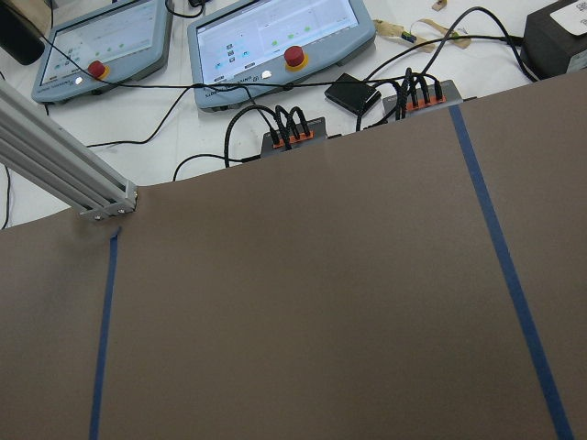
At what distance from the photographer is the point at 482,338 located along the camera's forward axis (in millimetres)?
336

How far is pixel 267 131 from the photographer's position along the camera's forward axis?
637mm

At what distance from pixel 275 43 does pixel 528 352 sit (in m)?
0.56

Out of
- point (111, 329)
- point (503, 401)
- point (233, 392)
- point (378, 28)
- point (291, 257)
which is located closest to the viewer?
point (503, 401)

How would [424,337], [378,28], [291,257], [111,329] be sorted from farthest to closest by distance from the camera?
[378,28]
[111,329]
[291,257]
[424,337]

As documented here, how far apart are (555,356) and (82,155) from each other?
461 millimetres

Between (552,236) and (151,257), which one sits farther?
(151,257)

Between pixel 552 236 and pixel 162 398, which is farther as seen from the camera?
pixel 162 398

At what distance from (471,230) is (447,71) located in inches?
11.83

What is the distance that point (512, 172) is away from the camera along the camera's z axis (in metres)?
0.39

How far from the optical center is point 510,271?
0.35m

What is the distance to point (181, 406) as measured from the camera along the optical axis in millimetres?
388

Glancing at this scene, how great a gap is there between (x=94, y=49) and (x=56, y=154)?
53.7 centimetres

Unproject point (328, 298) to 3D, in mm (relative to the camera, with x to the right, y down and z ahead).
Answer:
(31, 73, 390)

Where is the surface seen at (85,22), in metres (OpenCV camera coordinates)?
(-0.439, -0.412, 0.888)

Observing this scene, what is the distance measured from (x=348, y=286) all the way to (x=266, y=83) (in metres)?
0.36

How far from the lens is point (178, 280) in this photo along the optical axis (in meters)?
0.45

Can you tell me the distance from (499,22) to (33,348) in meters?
0.71

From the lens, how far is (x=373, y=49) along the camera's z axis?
64.2 centimetres

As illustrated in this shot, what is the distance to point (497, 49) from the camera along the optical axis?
572 millimetres

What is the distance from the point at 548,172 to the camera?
0.38 meters

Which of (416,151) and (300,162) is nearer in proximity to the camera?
(416,151)

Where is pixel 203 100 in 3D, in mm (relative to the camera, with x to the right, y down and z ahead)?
(-144, -186, 667)
